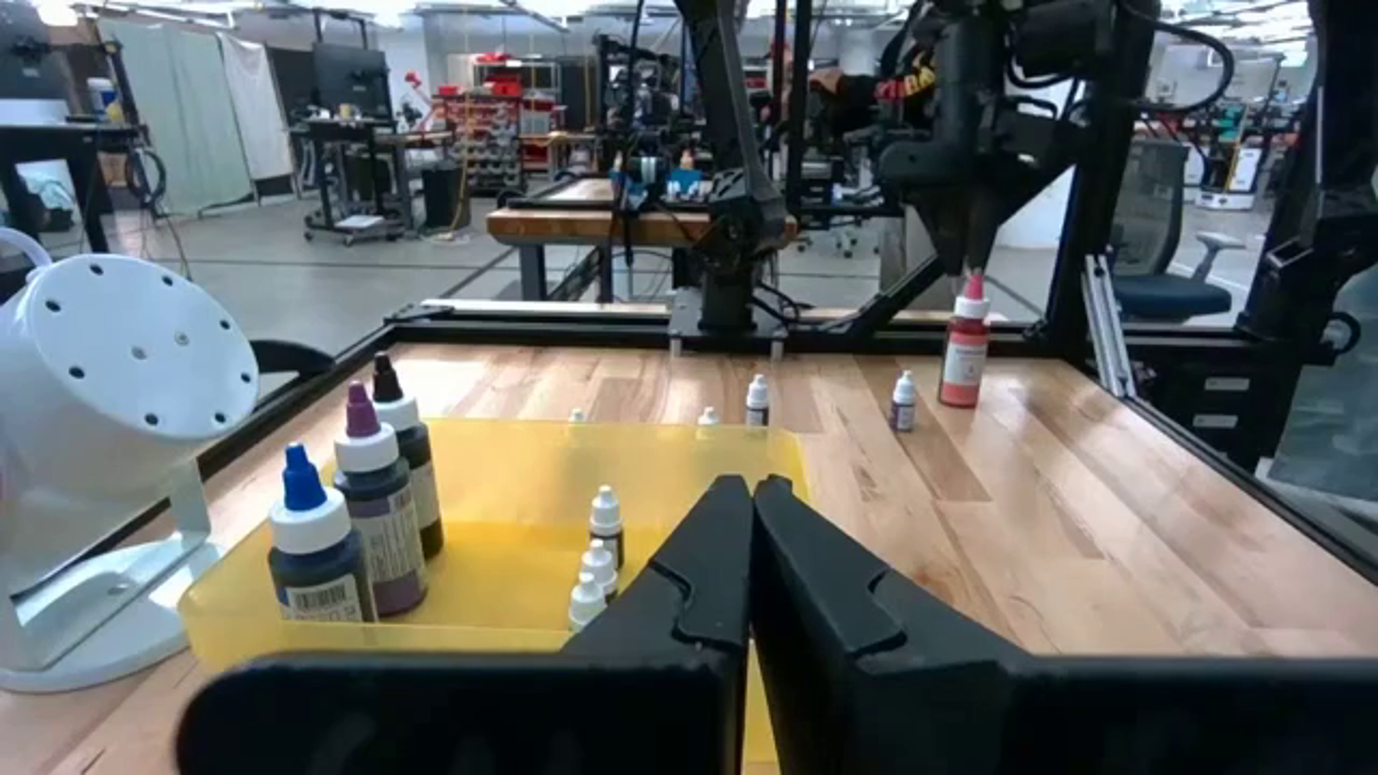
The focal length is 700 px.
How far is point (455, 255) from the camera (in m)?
4.21
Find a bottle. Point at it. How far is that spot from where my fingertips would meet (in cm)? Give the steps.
Where the fingertips would meet: at (759, 517), depth: about 11.0 cm
Bottle: at (967, 347), depth: about 60.3 cm
Forward = object depth - fingertip depth = 60.3 - 11.0 = 49.3 cm
Right of the fingertips: about 22.6 cm
Down from the fingertips: about -6.0 cm
Total distance = sqrt(forward^2 + right^2 + down^2) = sqrt(49.3^2 + 22.6^2 + (-6.0)^2) = 54.6 cm
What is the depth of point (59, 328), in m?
0.27
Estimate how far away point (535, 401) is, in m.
0.63
